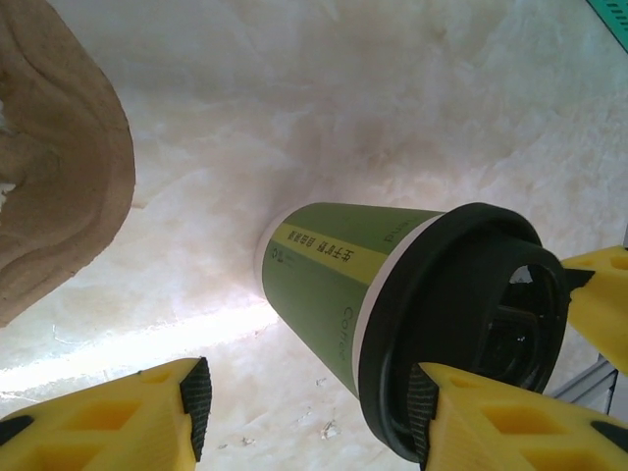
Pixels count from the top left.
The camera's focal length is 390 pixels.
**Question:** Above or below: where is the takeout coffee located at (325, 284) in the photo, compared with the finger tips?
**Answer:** In the photo, the takeout coffee located at (325, 284) is above the finger tips.

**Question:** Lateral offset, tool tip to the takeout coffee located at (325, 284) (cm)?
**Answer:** To line the gripper up with the takeout coffee located at (325, 284), it needs to move 0.5 cm to the right.

